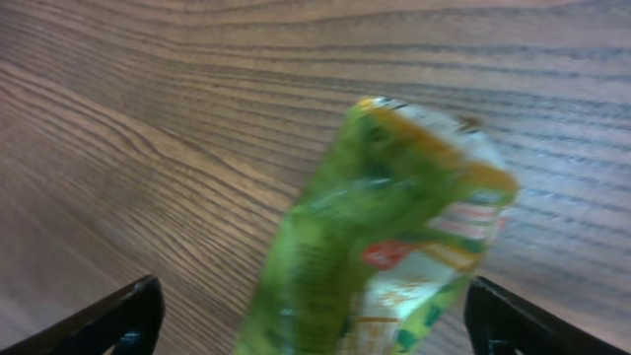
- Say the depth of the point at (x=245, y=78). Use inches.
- 6.6 in
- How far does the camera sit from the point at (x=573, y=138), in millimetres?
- 117 mm
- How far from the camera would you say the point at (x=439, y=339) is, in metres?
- 0.130 m
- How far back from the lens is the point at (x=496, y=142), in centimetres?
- 12.6 cm
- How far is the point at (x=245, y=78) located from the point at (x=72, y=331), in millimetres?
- 135 mm
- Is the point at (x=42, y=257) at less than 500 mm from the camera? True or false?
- true
